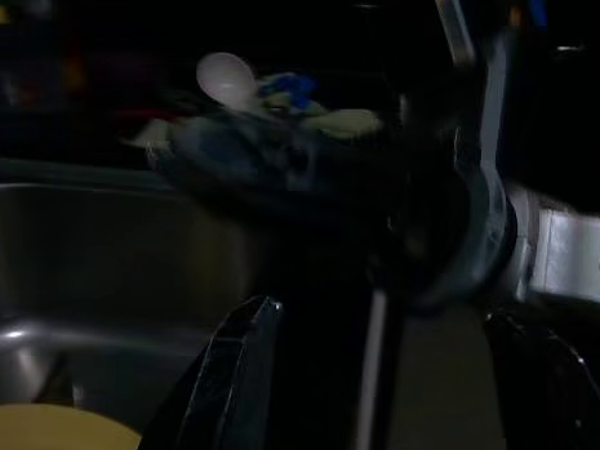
Tell me how far into the scene pixel (3, 348) sits, measured from the camera. [mm] Tell me briefly. Pixel (3, 348) lies at roughly 557mm from the camera.
Report the depth value at pixel (81, 339). [mm] Tell me briefly. The camera's distance to pixel (81, 339) comes out to 585mm.
how much farther is pixel (34, 215) compared to pixel (57, 435)
[mm] Tell me briefly. Relative to pixel (57, 435), pixel (34, 215) is further back by 128mm.
For this image, determine the depth of pixel (40, 173). [mm] Tell me briefly. Pixel (40, 173) appears at a camera distance of 555mm.
